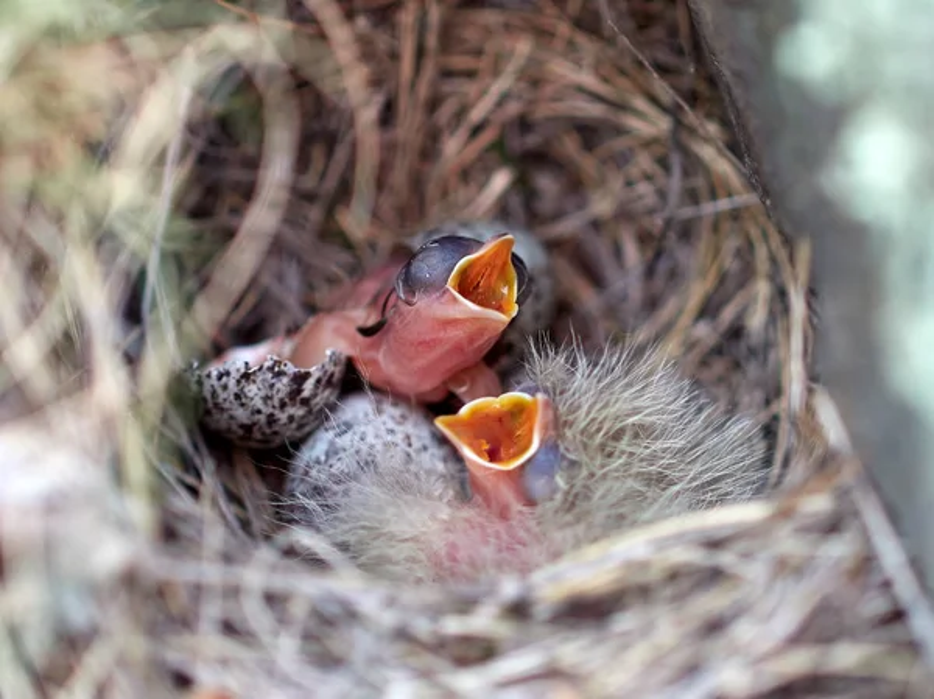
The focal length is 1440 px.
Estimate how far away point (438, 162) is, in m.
0.172
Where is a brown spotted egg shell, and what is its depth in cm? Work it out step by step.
Pixel: (266, 399)
Opposite edges: (203, 405), (340, 389)
Apparent size = sqrt((340 - 203)**2 + (405 - 389)**2) = 138 px
Physical size ~ 1.4 cm
Depth = focal length * physical size / apparent size = 1440 * 1.4 / 138 = 14.6 cm
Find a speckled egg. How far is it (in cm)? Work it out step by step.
Pixel: (371, 456)
Opposite edges: (288, 475), (445, 441)
Apparent size = sqrt((445 - 288)**2 + (475 - 441)**2) = 161 px
Physical size ~ 1.6 cm
Depth = focal length * physical size / apparent size = 1440 * 1.6 / 161 = 14.3 cm
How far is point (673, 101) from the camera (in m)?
0.160
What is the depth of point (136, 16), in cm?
15.2
